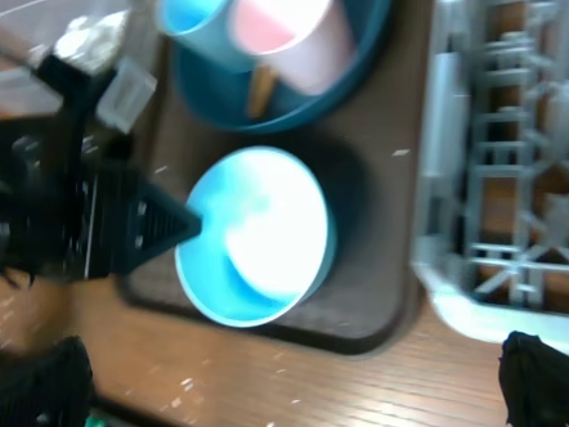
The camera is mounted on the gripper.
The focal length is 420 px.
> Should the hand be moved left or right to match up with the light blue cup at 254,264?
Left.
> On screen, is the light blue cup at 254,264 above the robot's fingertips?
Yep.
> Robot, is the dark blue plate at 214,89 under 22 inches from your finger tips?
Yep.
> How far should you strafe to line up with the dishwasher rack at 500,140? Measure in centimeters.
Right: 13.8 centimeters.
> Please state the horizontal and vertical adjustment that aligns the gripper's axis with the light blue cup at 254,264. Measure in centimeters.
Left: 2.7 centimeters, then down: 10.0 centimeters.
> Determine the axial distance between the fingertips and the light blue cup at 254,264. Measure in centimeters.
21.5 centimeters.
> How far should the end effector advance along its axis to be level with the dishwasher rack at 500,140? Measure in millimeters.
196 millimeters.
